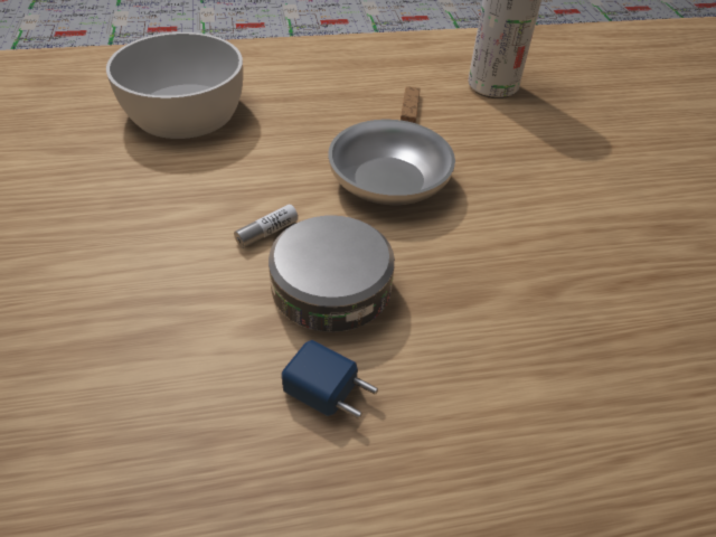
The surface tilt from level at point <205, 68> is 70°.
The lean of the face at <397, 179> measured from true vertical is 90°.
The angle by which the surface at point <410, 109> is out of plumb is 90°.
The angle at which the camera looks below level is 47°.
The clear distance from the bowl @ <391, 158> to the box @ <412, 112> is 0.041 metres.
